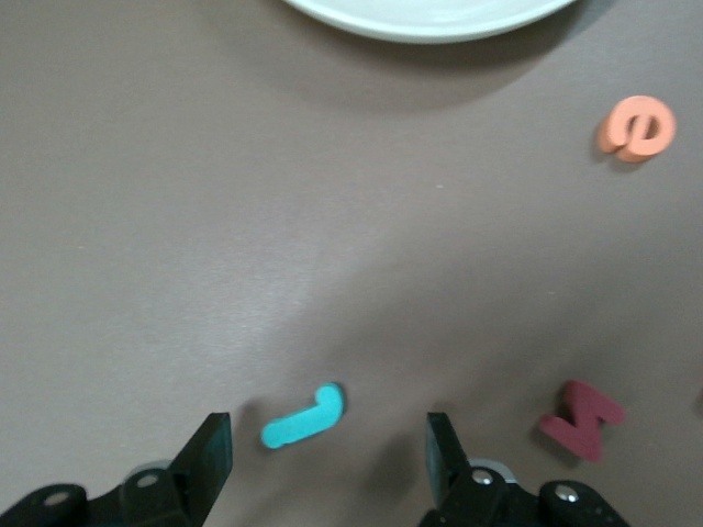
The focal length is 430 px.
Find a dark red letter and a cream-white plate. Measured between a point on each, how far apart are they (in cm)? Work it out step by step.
Dark red letter: at (580, 418), depth ≈ 16.0 cm
Cream-white plate: at (428, 17), depth ≈ 17.5 cm
Gap in the image plane ≈ 17.0 cm
Depth gap = 17.5 − 16.0 = 1.5 cm
Total distance = √(gap in the image plane² + depth gap²) = √(17.0² + 1.5²) = 17.1 cm
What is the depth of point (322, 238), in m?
0.176
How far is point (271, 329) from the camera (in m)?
0.172
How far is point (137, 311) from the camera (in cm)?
17.4
